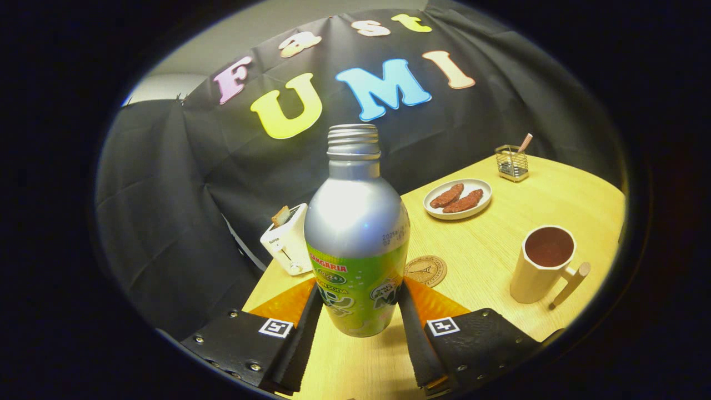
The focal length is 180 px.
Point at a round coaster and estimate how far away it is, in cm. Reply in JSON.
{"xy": [425, 268], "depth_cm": 31.5}
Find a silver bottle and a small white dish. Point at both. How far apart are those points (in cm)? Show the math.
Silver bottle: at (356, 225), depth ≈ 8.3 cm
Small white dish: at (472, 184), depth ≈ 49.0 cm
Difference in the image plane ≈ 36.2 cm
Depth difference = 49.0 − 8.3 = 40.7 cm
Total distance = √(difference in the image plane² + depth difference²) = √(36.2² + 40.7²) = 54.5 cm
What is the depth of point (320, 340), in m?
0.232
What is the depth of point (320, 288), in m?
0.112
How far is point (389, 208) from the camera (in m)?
0.089
